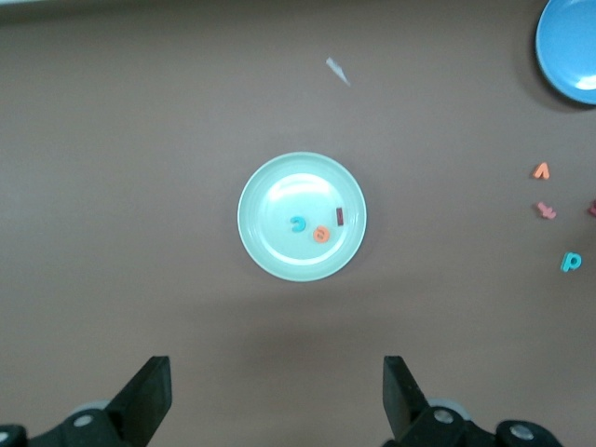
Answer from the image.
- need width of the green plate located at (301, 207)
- Around 19.7 cm across.
